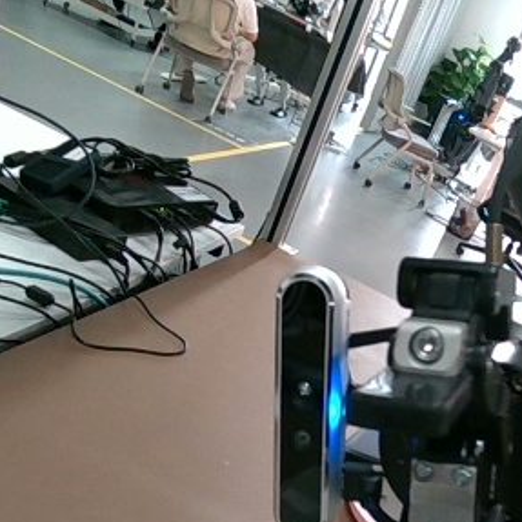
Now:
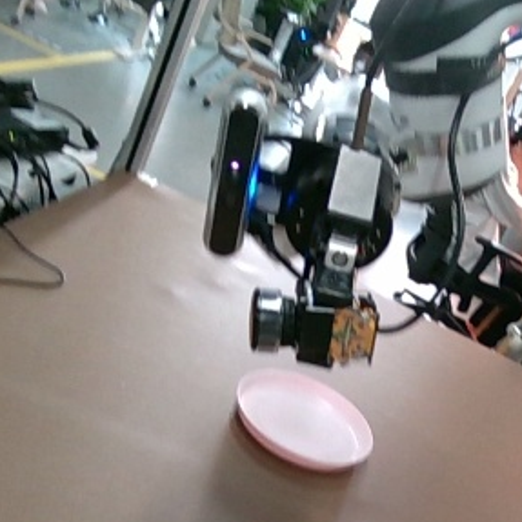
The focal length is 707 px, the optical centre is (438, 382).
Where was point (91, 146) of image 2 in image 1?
[237, 218]
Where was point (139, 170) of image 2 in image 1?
[280, 240]
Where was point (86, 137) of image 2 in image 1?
[232, 209]
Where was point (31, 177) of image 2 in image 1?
[175, 248]
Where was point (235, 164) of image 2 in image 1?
moved
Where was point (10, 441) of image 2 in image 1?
out of view
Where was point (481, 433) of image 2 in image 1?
out of view
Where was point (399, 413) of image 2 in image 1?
out of view
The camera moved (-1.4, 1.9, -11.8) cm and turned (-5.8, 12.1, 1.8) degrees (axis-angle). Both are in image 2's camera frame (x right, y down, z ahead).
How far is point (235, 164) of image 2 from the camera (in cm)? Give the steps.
Match in image 1: it moved, so can't triangulate
Depth by eye ≈ 51.0 cm
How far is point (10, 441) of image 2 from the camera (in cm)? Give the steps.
Match in image 1: out of view, so can't triangulate
Depth by eye ≈ 65.4 cm
